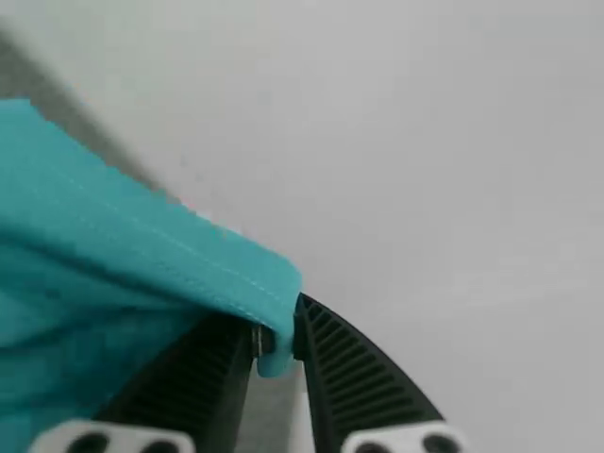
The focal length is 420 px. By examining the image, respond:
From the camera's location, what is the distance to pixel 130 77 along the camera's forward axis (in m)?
0.480

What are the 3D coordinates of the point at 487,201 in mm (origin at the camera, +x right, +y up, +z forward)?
(221, 32, 534)

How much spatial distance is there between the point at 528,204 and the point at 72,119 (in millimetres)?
547

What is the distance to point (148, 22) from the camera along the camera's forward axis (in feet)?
1.449

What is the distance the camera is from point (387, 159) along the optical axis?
0.515 meters

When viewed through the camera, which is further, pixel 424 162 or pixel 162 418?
pixel 424 162

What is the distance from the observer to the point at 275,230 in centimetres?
61.3

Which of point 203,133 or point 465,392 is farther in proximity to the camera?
point 465,392

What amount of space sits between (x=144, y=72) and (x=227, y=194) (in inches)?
7.08

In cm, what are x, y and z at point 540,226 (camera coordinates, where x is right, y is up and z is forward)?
(29.2, 0.0, 54.5)

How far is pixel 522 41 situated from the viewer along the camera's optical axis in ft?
1.347

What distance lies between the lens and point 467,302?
61.8cm

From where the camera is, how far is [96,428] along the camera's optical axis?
7.1 cm

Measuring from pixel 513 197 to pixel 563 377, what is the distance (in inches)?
9.96

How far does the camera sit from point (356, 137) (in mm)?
502

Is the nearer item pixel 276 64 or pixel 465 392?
pixel 276 64

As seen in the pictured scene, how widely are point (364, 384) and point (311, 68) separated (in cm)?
41.7
